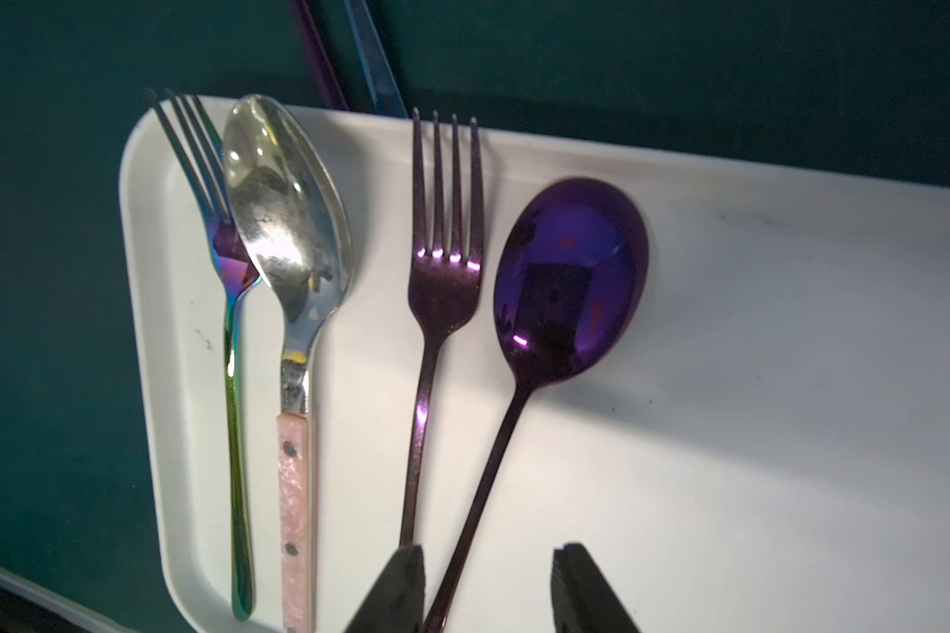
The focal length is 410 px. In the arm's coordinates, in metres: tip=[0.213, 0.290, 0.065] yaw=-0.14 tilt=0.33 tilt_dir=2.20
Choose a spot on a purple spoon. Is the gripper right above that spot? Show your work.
Purple spoon: at (571, 271)
Where the gripper would land: (514, 472)
Gap right in the picture: about 0.016 m
Gap up in the picture: about 0.066 m
Picture right, in the arm's axes = (cos(yaw), sin(yaw)) = (cos(-0.14), sin(-0.14)) = (0.990, -0.140)
Picture up, in the arm's axes = (-sin(yaw), cos(yaw)) = (0.140, 0.990)
Move = gap right * picture right + gap up * picture up = 0.016 * (0.990, -0.140) + 0.066 * (0.140, 0.990) = (0.025, 0.063) m
Target = tip + move = (0.213, 0.290) + (0.025, 0.063) = (0.238, 0.353) m
Distance to move = sqrt(0.025^2 + 0.063^2) = 0.068 m
Lined up (within 0.02 m)? 0.068 >= 0.02, so no
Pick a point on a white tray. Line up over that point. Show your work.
White tray: at (797, 465)
Where the gripper would land: (514, 472)
Gap right in the picture: about 0.086 m
Gap up in the picture: about 0.013 m
Picture right, in the arm's axes = (cos(yaw), sin(yaw)) = (cos(-0.14), sin(-0.14)) = (0.990, -0.140)
Picture up, in the arm's axes = (-sin(yaw), cos(yaw)) = (0.140, 0.990)
Move = gap right * picture right + gap up * picture up = 0.086 * (0.990, -0.140) + 0.013 * (0.140, 0.990) = (0.087, 0.001) m
Target = tip + move = (0.213, 0.290) + (0.087, 0.001) = (0.300, 0.291) m
Distance to move = sqrt(0.087^2 + 0.001^2) = 0.087 m
Lined up before moving (within 0.02 m)? 0.087 >= 0.02, so no
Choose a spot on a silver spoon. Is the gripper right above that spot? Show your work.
Silver spoon: at (284, 200)
Where the gripper would land: (514, 472)
Gap right in the picture: about -0.067 m
Gap up in the picture: about 0.083 m
Picture right, in the arm's axes = (cos(yaw), sin(yaw)) = (cos(-0.14), sin(-0.14)) = (0.990, -0.140)
Picture up, in the arm's axes = (-sin(yaw), cos(yaw)) = (0.140, 0.990)
Move = gap right * picture right + gap up * picture up = -0.067 * (0.990, -0.140) + 0.083 * (0.140, 0.990) = (-0.055, 0.092) m
Target = tip + move = (0.213, 0.290) + (-0.055, 0.092) = (0.158, 0.382) m
Distance to move = sqrt((-0.055)^2 + 0.092^2) = 0.107 m
Lined up (within 0.02 m)? 0.107 >= 0.02, so no
